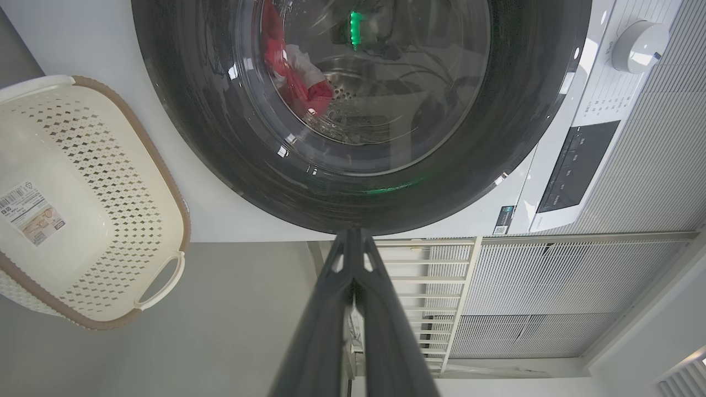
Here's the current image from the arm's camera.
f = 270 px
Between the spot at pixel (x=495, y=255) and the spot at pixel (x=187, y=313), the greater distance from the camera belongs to the spot at pixel (x=495, y=255).
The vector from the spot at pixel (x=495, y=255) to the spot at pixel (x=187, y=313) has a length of 1677 millimeters.
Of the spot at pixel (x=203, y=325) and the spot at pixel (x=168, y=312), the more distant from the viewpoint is the spot at pixel (x=203, y=325).
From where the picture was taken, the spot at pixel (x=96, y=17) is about 338 millimeters away.
